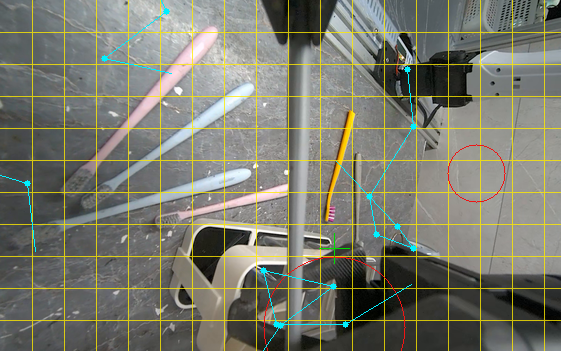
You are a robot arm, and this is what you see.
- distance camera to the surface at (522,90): 30.6 centimeters
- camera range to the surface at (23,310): 18.9 centimeters
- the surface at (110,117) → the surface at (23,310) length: 14.6 centimeters
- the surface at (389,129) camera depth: 48.9 centimeters
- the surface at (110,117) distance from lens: 20.2 centimeters
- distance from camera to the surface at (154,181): 22.9 centimeters
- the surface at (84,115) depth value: 19.3 centimeters
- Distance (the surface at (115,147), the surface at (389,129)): 47.6 centimeters
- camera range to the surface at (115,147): 20.8 centimeters
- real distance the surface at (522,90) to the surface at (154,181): 48.7 centimeters
